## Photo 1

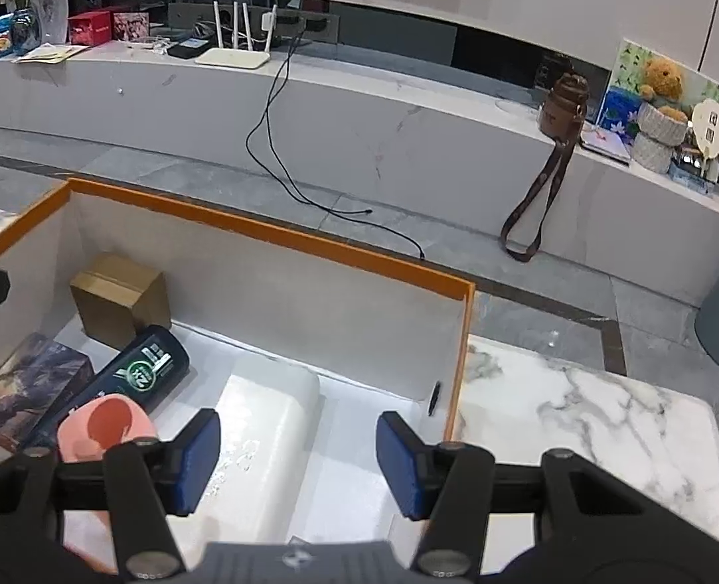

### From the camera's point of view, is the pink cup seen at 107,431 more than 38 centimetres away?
no

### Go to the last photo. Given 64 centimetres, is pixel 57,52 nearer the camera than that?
no

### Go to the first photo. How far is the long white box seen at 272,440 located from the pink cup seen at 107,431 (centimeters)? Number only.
9.6

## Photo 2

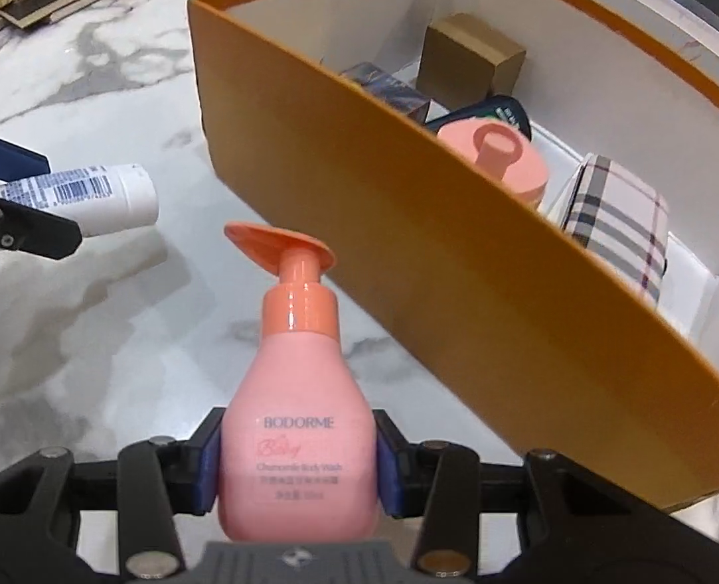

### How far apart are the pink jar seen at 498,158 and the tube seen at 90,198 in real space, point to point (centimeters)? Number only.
17.0

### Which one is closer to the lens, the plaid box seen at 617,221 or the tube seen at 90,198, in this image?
tube

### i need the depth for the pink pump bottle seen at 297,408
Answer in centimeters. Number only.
11.4

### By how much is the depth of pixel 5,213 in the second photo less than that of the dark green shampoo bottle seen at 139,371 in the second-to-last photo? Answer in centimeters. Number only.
15.9

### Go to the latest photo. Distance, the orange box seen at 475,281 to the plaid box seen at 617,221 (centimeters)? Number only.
11.3

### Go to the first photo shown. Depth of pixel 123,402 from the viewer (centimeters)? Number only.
23.1

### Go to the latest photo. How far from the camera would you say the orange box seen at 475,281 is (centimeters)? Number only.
16.7

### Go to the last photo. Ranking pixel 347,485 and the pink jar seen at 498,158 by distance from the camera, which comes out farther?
pink jar seen at 498,158

